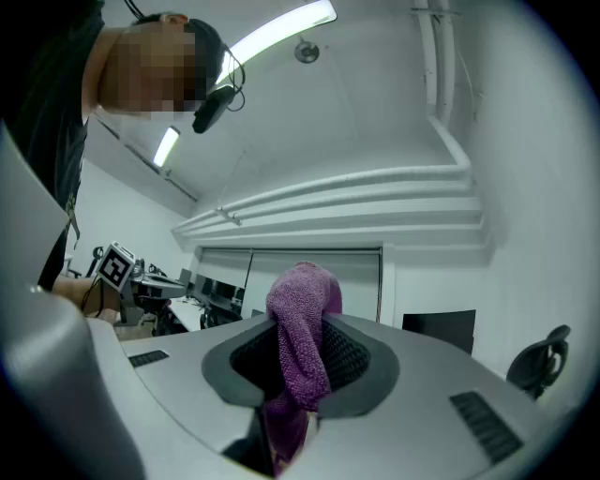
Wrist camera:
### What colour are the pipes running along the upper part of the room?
White

### Is the cloth at pixel (303, 323) out past 0.04 m from the camera? Return a boolean.
True

### Is the separation between pixel (180, 229) and the camera under 5.4 m? Return a boolean.
True

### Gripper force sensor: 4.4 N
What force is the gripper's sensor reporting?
4.4 N

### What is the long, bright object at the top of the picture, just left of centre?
It is a ceiling light.

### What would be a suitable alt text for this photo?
A fisheye view of a gripper holding a purple cloth in an office-like room, with a person leaning in at the left.

